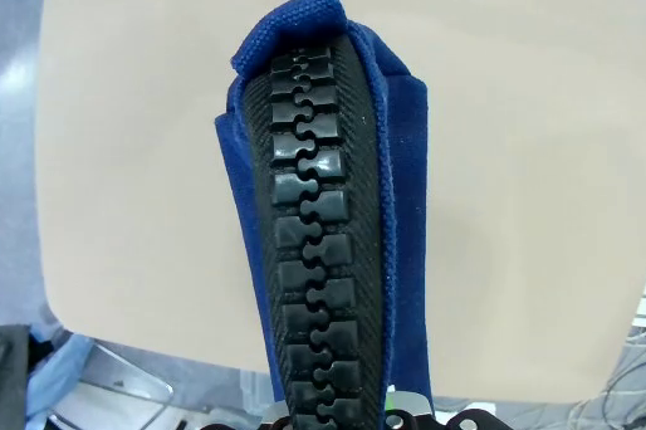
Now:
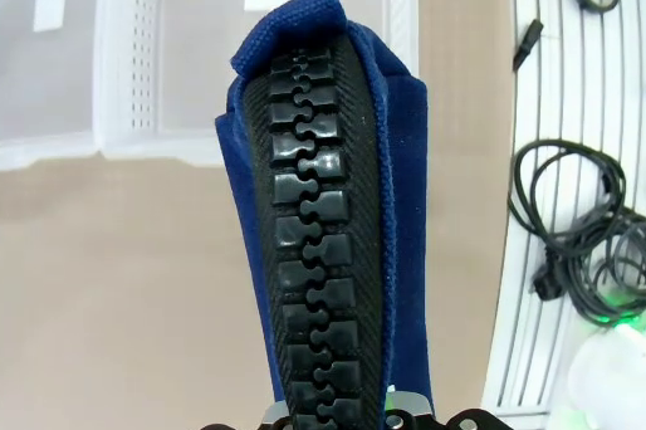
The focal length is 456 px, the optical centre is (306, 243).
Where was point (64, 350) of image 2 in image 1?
[209, 125]
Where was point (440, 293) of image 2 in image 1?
[645, 103]
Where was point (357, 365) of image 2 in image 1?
on the gripper
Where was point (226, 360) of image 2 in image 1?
[434, 141]
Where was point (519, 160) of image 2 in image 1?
out of view
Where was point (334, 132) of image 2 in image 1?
moved
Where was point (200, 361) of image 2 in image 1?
hidden
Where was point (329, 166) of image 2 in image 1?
moved
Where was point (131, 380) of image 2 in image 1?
hidden
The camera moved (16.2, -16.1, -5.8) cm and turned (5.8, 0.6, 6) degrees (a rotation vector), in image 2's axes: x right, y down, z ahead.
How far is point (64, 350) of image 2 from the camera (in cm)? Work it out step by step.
Match in image 1: (209, 125)
Lens distortion: too large to triangulate
Depth ~ 42.1 cm
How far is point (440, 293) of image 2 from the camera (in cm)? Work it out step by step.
Match in image 1: (645, 103)
Lens distortion: too large to triangulate
Depth ~ 37.5 cm
